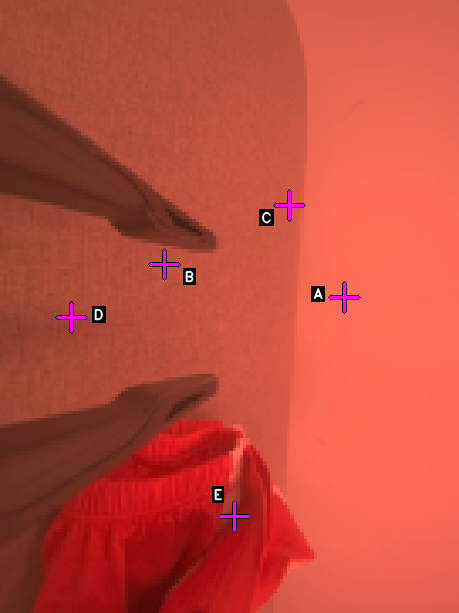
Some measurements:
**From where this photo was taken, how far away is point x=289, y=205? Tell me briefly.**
About 340 mm from the camera.

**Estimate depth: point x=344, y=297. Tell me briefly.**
Approximately 501 mm.

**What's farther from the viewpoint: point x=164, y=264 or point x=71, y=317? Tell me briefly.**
I think point x=164, y=264.

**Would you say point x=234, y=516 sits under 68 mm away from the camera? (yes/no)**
No

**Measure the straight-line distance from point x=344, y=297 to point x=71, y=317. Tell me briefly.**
approx 439 mm

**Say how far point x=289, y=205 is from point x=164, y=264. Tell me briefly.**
Roughly 201 mm in a straight line.

